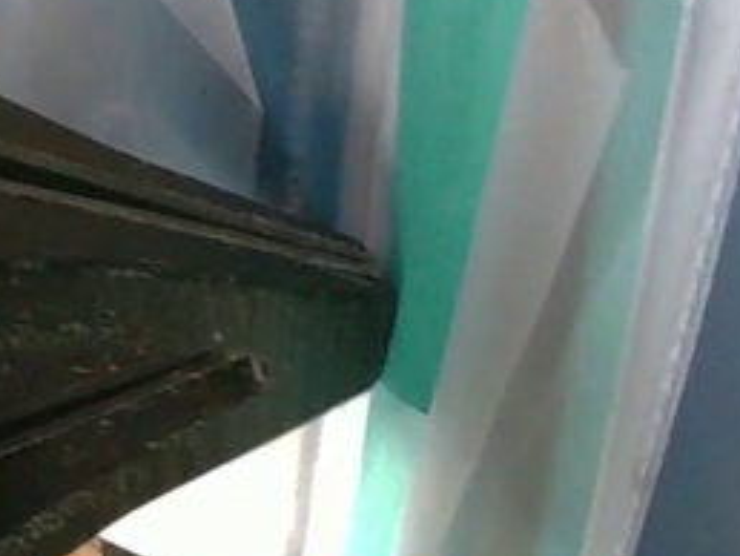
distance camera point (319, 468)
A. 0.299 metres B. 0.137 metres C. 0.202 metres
B. 0.137 metres
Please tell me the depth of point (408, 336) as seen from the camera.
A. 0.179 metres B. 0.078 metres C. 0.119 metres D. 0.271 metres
C. 0.119 metres
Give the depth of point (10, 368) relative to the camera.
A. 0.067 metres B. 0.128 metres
B. 0.128 metres
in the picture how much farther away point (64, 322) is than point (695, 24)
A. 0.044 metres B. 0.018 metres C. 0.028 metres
C. 0.028 metres
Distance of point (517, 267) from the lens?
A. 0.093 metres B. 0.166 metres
A. 0.093 metres
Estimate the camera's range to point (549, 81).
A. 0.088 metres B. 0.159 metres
A. 0.088 metres
